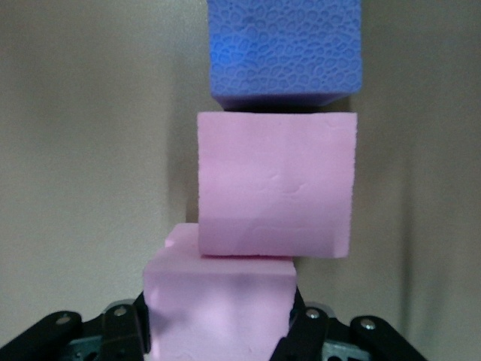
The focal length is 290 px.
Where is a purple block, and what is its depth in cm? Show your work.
Location: (285, 50)
Opposite edges: (210, 56), (361, 56)
Apparent size = 361 − 210 = 151 px
Actual size ≈ 5.7 cm
Distance from the camera = focal length × actual size ÷ apparent size = 290 × 5.7 ÷ 151 = 10.9 cm
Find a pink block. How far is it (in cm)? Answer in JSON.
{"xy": [217, 307], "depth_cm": 11.7}
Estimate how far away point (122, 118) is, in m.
0.173
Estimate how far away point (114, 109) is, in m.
0.173
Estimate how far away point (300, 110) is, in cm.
15.0
